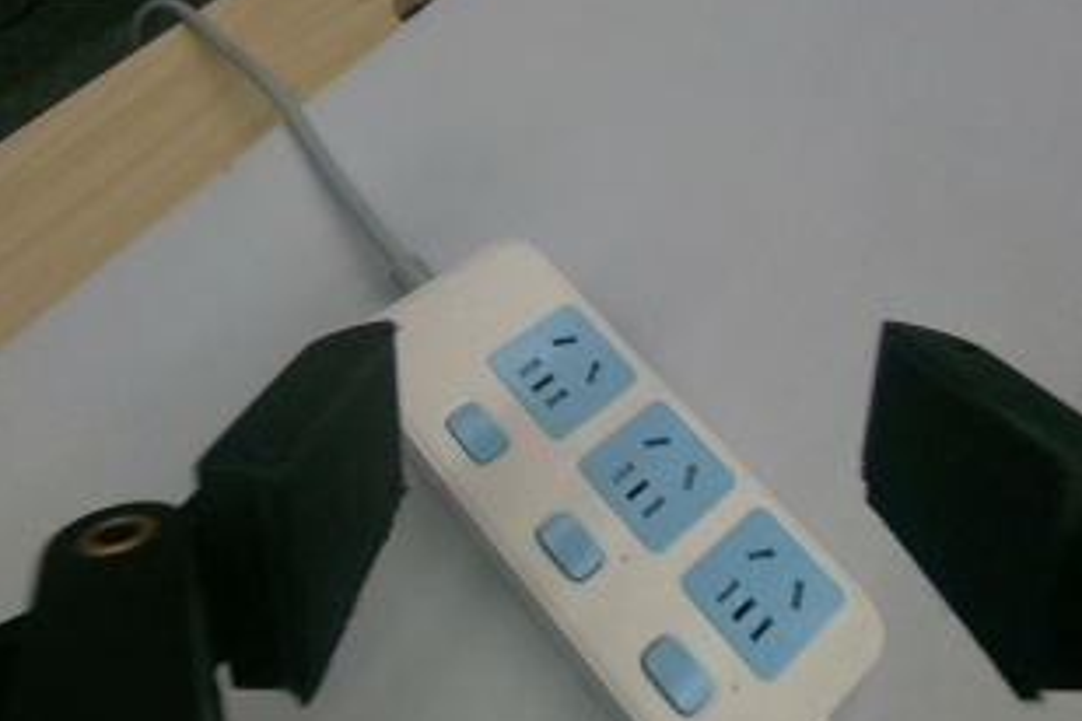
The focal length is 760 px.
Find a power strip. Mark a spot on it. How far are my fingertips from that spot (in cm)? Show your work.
Where the fingertips would meet: pixel (632, 372), depth ≈ 11.4 cm
Power strip: pixel (649, 516), depth ≈ 21.2 cm
Forward = object depth - fingertip depth = 21.2 - 11.4 = 9.8 cm
Right of the fingertips ≈ 1.3 cm
Down from the fingertips ≈ 4.6 cm
Total distance = sqrt(forward^2 + right^2 + down^2) = sqrt(9.8^2 + 1.3^2 + 4.6^2) = 10.9 cm
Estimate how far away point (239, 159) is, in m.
0.29
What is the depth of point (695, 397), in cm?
26.3
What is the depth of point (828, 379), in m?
0.27
